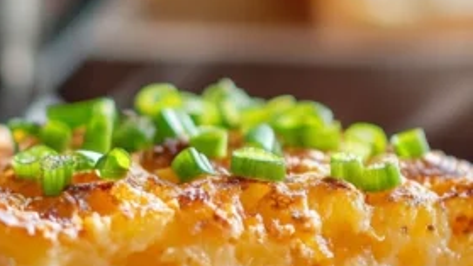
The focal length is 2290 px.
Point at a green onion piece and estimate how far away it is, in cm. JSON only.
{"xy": [80, 110], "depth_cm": 35.1}
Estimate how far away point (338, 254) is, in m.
0.312
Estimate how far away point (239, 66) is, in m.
0.493
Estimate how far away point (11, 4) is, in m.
0.478
